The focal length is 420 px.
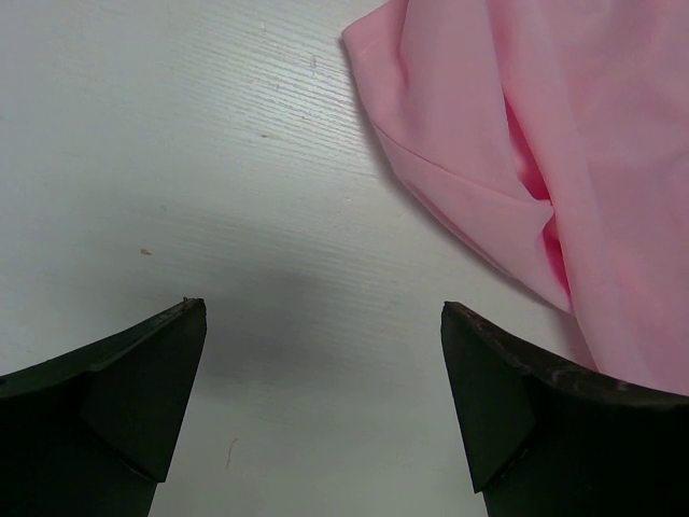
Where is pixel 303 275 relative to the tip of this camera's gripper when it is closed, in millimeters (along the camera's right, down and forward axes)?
(-16, -9, 123)

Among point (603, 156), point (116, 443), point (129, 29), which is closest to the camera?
point (116, 443)

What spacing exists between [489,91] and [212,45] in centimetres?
15.4

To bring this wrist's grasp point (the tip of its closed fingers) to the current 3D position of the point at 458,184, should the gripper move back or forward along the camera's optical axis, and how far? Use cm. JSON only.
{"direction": "forward", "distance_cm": 7.8}

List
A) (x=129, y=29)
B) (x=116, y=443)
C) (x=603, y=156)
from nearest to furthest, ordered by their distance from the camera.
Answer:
(x=116, y=443) → (x=129, y=29) → (x=603, y=156)

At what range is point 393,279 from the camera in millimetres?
280

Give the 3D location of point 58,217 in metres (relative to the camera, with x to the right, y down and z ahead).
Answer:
(-0.164, -0.027, 0.247)

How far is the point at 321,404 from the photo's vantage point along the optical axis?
0.294 m

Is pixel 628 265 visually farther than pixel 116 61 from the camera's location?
Yes

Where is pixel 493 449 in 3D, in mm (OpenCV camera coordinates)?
(37, 44, 99)

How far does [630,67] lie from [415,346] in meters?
0.217

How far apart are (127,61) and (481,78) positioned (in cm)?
19.4

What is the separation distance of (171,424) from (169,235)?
0.522 feet

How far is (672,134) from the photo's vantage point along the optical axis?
26.0 centimetres

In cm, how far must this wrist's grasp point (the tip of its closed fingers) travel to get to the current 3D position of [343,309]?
13.2

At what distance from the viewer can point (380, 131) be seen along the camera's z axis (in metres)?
0.236

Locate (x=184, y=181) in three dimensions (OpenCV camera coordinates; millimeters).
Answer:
(-91, -48, 251)

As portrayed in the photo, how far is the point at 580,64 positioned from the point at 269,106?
0.194m

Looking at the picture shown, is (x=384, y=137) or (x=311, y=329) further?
(x=311, y=329)

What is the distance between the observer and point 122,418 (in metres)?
0.095

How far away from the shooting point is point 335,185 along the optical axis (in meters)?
0.262

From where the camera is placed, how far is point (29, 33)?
226 millimetres

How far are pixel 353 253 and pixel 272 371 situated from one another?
9.6 cm

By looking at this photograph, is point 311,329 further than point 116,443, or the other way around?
point 311,329

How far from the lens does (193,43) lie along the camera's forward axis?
9.28 inches

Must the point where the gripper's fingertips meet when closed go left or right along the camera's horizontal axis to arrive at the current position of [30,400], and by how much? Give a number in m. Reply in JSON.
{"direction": "left", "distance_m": 0.044}

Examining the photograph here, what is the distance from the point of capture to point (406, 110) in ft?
0.758
